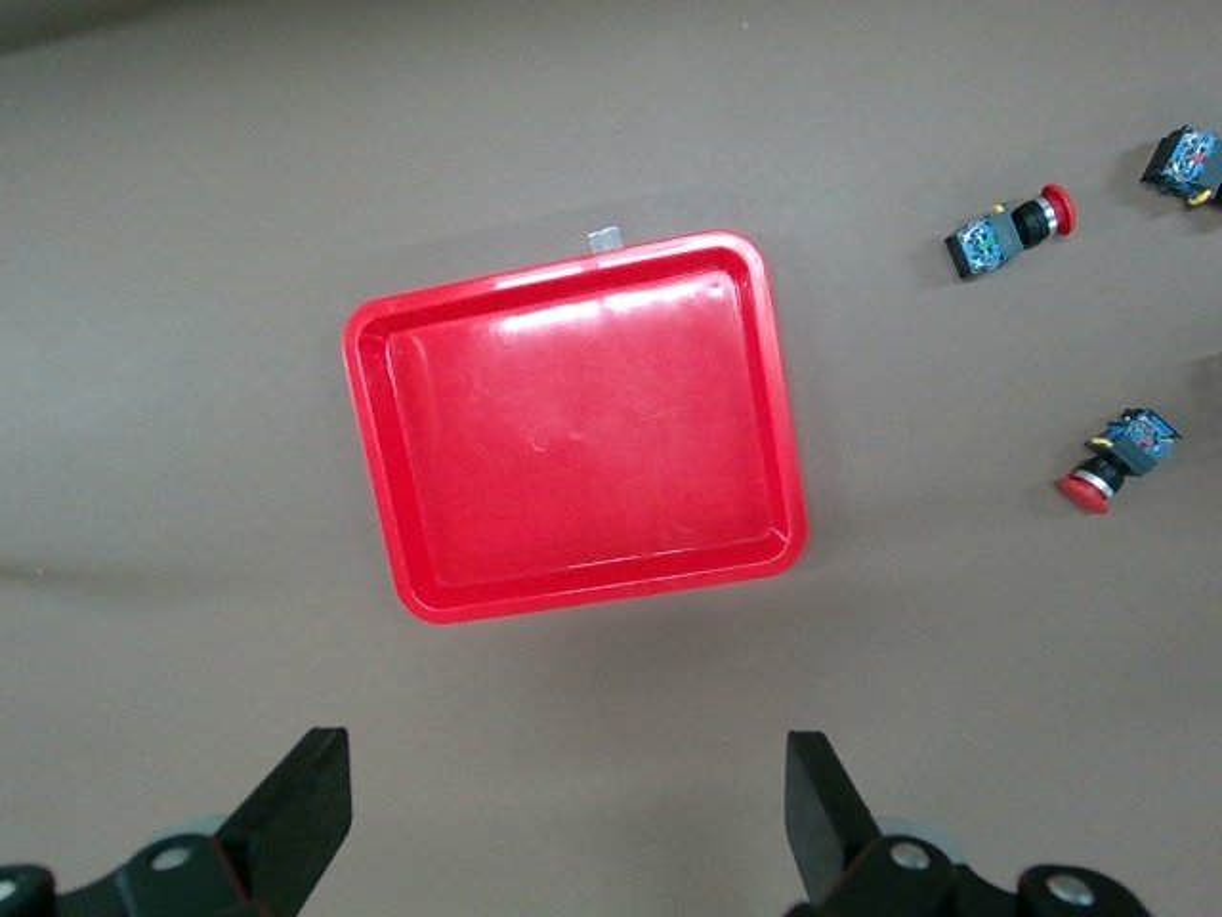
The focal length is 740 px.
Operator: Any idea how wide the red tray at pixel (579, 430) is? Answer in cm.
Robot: 32.8
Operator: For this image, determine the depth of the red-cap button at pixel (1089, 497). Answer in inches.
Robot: 21.3
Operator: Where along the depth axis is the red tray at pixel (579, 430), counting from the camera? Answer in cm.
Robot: 59.4
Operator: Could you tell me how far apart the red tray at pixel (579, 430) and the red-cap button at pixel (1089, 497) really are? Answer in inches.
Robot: 15.2
